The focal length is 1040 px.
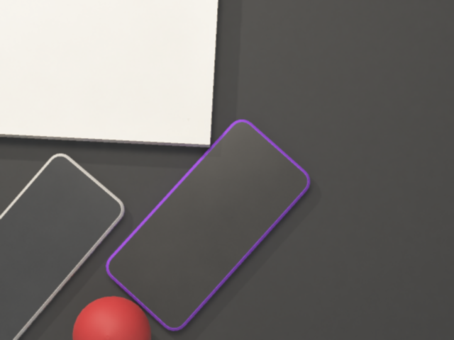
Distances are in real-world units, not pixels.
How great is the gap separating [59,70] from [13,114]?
49 millimetres

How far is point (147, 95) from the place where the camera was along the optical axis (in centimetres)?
80.4

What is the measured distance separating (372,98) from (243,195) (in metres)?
0.125

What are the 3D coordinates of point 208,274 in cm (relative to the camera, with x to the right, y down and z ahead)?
(-1.4, 7.9, 78.3)

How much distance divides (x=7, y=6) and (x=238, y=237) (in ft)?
0.837

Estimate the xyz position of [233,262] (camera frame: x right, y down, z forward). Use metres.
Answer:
(0.005, 0.070, 0.784)

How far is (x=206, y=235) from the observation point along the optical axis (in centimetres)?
78.7

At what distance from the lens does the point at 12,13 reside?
0.812 meters

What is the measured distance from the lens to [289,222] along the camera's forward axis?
796 mm

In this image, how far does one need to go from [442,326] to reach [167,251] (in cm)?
21.5

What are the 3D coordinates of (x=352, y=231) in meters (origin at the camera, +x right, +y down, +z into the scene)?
(0.096, 0.047, 0.795)

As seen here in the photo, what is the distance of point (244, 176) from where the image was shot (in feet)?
2.597

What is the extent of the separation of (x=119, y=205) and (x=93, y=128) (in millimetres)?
63

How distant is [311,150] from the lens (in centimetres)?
80.2

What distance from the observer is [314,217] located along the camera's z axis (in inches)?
31.34

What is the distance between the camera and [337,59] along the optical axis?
0.810 m

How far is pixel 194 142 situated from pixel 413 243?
7.24 inches

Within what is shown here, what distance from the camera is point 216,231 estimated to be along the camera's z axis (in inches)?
30.98
